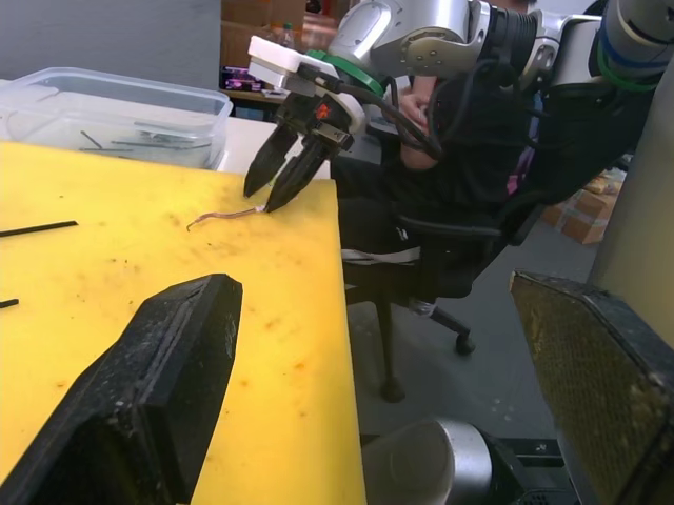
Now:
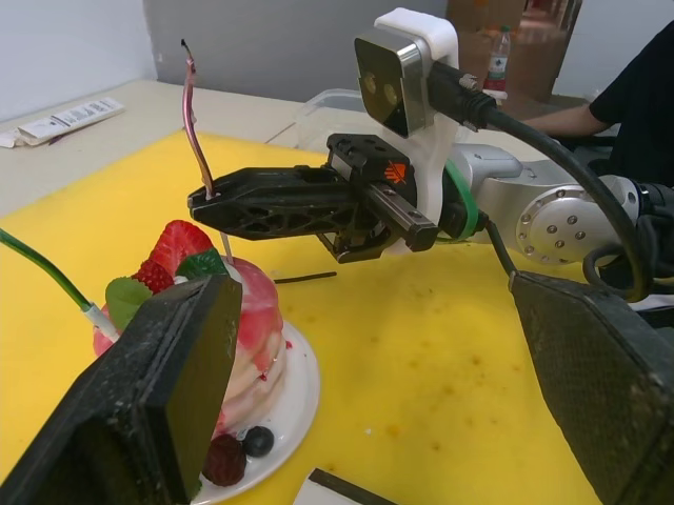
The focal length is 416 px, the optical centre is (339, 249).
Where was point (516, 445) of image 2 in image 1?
[239, 481]
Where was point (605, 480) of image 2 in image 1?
on the gripper
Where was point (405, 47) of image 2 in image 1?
out of view
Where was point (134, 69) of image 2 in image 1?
out of view
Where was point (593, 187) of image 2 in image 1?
moved
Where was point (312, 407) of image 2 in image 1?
out of view
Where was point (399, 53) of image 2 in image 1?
out of view
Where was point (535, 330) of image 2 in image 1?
on the gripper
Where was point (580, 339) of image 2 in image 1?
on the gripper
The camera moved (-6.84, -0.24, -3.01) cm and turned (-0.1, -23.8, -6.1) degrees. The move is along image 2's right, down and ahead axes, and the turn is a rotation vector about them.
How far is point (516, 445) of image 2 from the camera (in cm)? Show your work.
In image 1: (239, 481)
Lens distortion: small
With the camera's turn undone = (239, 481) rotated by (0.1, 23.8, 6.1) degrees = (390, 472)
Shift in x = 390 - 516 = -126 px
Pixels from centre = 390 - 339 = 51 px
Depth = (focal length * move right - pixels from centre * move ahead) / shift = (416 * (-6.84) - 51 * (-3.01)) / (-126) = (-2845.44 - (-153.51)) / (-126) = -2691.93 / (-126) = 21.4 cm
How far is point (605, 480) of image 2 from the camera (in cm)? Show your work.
In image 1: it moves with the camera, so can't triangulate
Depth: about 6.7 cm
